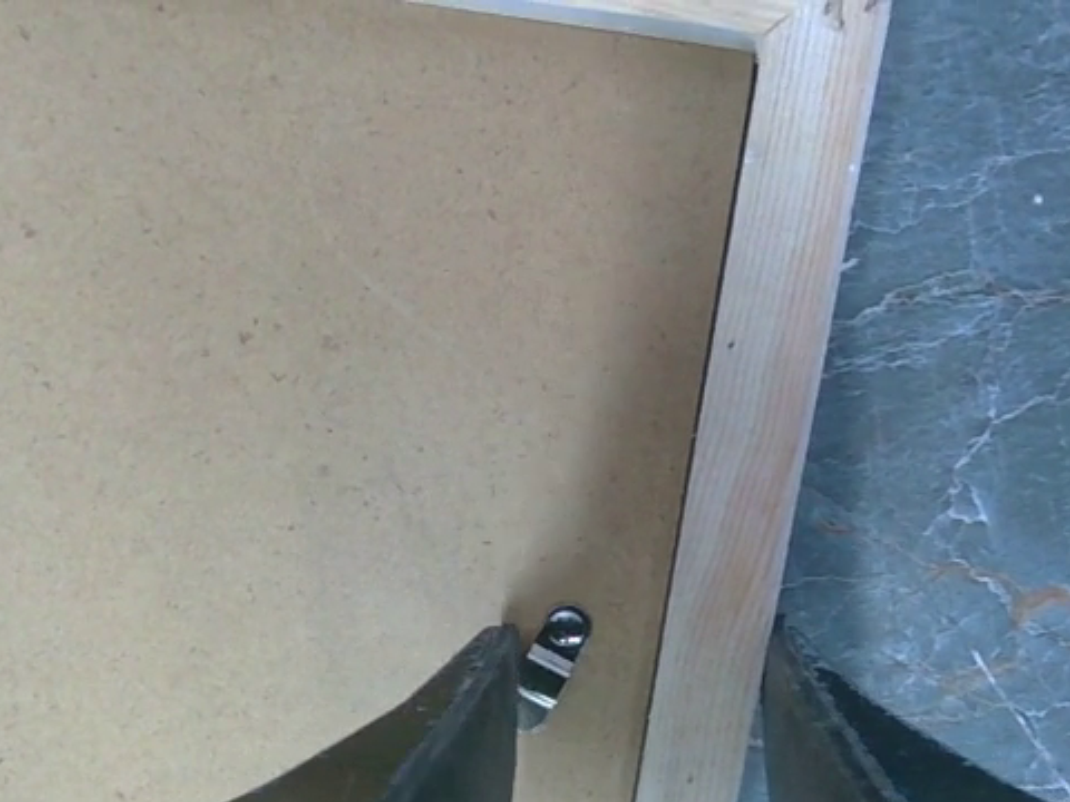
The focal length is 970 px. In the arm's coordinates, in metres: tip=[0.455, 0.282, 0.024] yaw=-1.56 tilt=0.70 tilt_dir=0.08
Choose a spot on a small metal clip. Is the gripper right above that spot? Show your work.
Small metal clip: at (560, 640)
Spot straight below the gripper: (643, 634)
Gap right in the picture: about -0.013 m
Gap up in the picture: about 0.000 m
Picture right, in the arm's axes = (cos(yaw), sin(yaw)) = (cos(-1.56), sin(-1.56)) = (0.011, -1.000)
Picture up, in the arm's axes = (-sin(yaw), cos(yaw)) = (1.000, 0.011)
Move = gap right * picture right + gap up * picture up = -0.013 * (0.011, -1.000) + 0.000 * (1.000, 0.011) = (0.000, 0.013) m
New position = tip + move = (0.455, 0.282) + (0.000, 0.013) = (0.455, 0.295) m
Length of the move = sqrt(0.000^2 + 0.013^2) = 0.013 m
Lined up (within 0.02 m)? 0.013 < 0.02, so yes
